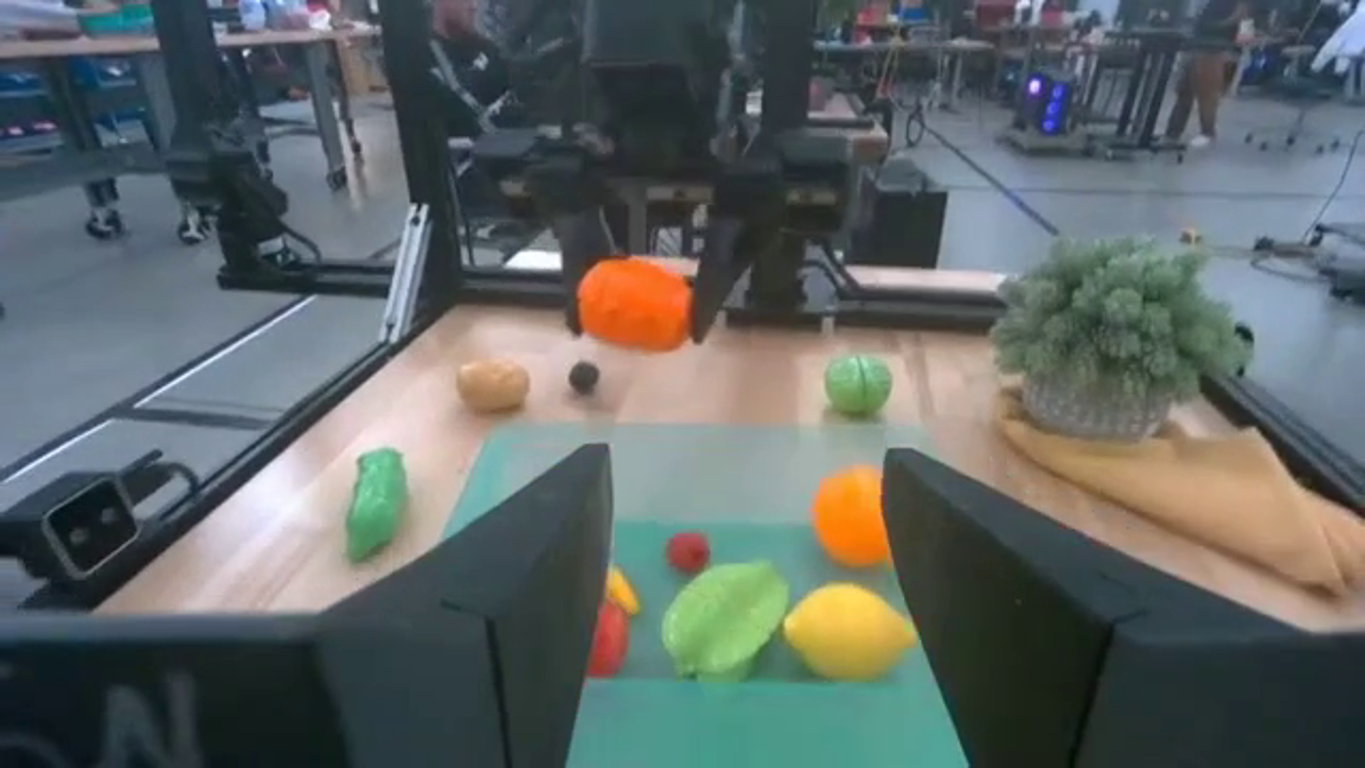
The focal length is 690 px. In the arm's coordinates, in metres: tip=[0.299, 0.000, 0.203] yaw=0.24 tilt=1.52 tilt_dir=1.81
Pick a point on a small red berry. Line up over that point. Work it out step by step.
Small red berry: pixel (685, 551)
Where the gripper would land: below the picture
Gap right in the picture: about -0.006 m
Gap up in the picture: about 0.225 m
Picture right, in the arm's axes = (cos(yaw), sin(yaw)) = (cos(0.24), sin(0.24)) = (0.971, 0.238)
Picture up, in the arm's axes = (-sin(yaw), cos(yaw)) = (-0.238, 0.971)
Move = gap right * picture right + gap up * picture up = -0.006 * (0.971, 0.238) + 0.225 * (-0.238, 0.971) = (-0.059, 0.217) m
New position = tip + move = (0.299, 0.000) + (-0.059, 0.217) = (0.240, 0.217) m
Length of the move = sqrt((-0.059)^2 + 0.217^2) = 0.225 m
Lined up already (within 0.02 m)? 0.225 >= 0.02, so no
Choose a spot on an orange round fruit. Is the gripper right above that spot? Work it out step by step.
Orange round fruit: pixel (847, 515)
Where the gripper would land: below the picture
Gap right in the picture: about 0.083 m
Gap up in the picture: about 0.225 m
Picture right, in the arm's axes = (cos(yaw), sin(yaw)) = (cos(0.24), sin(0.24)) = (0.971, 0.238)
Picture up, in the arm's axes = (-sin(yaw), cos(yaw)) = (-0.238, 0.971)
Move = gap right * picture right + gap up * picture up = 0.083 * (0.971, 0.238) + 0.225 * (-0.238, 0.971) = (0.027, 0.238) m
New position = tip + move = (0.299, 0.000) + (0.027, 0.238) = (0.326, 0.238) m
Length of the move = sqrt(0.027^2 + 0.238^2) = 0.240 m
Lined up (within 0.02 m)? 0.240 >= 0.02, so no
